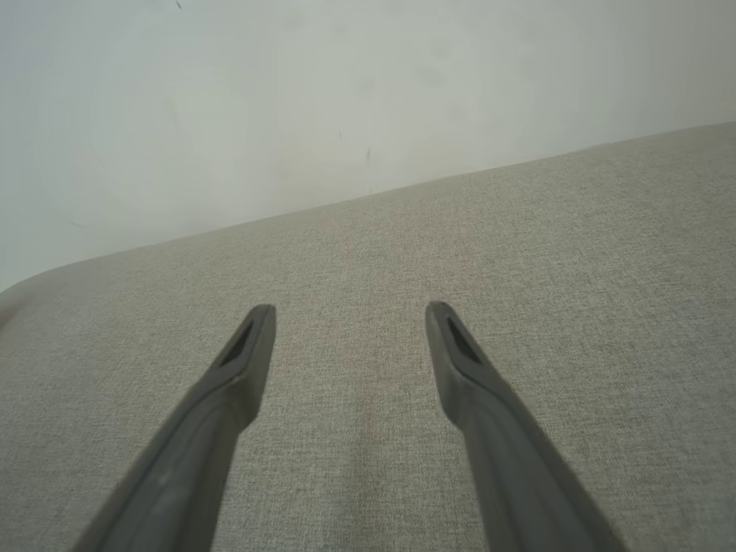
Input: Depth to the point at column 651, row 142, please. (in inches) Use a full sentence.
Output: The camera is separated from the point at column 651, row 142 by 13.8 in.
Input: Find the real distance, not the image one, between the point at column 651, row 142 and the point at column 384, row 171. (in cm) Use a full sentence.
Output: The distance separating the point at column 651, row 142 and the point at column 384, row 171 is roughly 31.4 cm.
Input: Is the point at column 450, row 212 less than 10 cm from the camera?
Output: No.
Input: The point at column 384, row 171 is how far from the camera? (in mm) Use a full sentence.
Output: The camera is separated from the point at column 384, row 171 by 554 mm.
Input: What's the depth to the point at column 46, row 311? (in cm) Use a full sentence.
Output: Relative to the camera, the point at column 46, row 311 sits at a depth of 36.7 cm.
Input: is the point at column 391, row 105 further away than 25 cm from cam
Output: Yes.
